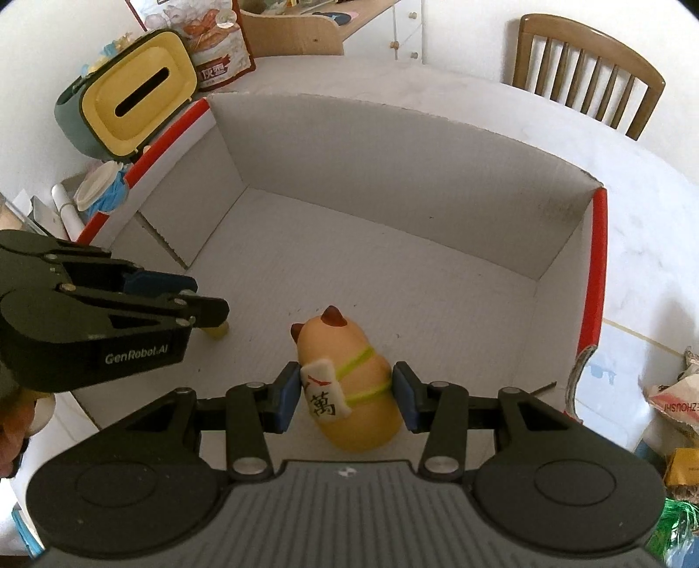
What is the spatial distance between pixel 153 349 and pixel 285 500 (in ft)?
0.302

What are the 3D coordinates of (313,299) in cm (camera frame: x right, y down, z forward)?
(-2.4, 0.5, 23.3)

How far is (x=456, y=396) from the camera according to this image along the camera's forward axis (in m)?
0.088

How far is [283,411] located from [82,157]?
0.581 meters

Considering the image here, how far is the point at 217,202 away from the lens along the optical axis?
0.858 feet

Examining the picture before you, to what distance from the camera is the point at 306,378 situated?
0.442 ft

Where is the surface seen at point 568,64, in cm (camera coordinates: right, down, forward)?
(61.6, -63.1, 58.2)

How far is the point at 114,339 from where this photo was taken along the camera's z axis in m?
0.089

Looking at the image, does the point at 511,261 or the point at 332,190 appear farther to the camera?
the point at 332,190

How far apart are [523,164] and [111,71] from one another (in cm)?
43.4

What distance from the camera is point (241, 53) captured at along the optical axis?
38.5 centimetres

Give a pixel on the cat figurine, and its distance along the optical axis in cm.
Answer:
[347,384], 12.9 cm

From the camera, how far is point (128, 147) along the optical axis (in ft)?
1.073

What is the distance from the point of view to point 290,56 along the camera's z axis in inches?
16.90

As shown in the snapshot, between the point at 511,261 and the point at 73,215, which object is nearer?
the point at 511,261

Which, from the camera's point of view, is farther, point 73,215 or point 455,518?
point 73,215

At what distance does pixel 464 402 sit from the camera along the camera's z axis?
0.083 m

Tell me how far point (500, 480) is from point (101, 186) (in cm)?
44.2
